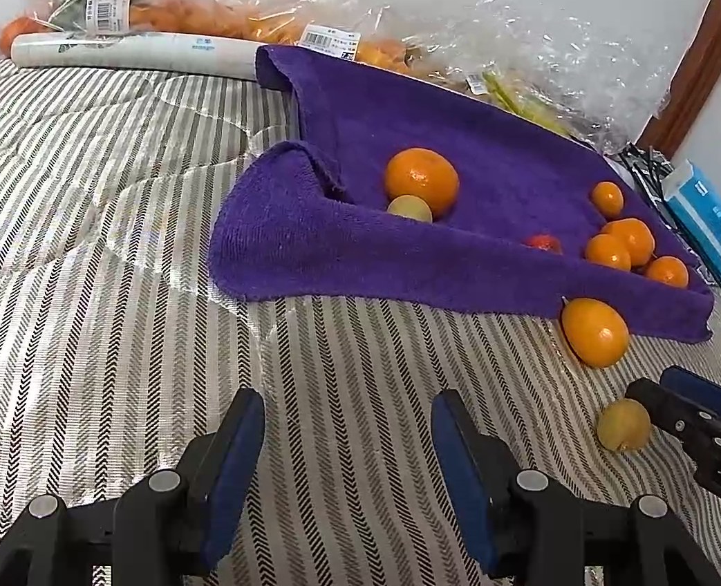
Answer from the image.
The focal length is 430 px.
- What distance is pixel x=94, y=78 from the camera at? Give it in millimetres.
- ~248 millimetres
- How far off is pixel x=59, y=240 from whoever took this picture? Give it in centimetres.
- ~15.0 centimetres
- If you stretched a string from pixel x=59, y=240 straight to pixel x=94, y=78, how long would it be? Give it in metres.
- ~0.186 metres
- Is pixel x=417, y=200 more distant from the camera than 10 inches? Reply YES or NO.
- NO
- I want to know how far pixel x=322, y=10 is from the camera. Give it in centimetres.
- ~34.9 centimetres
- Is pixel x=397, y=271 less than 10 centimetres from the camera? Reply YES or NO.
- NO
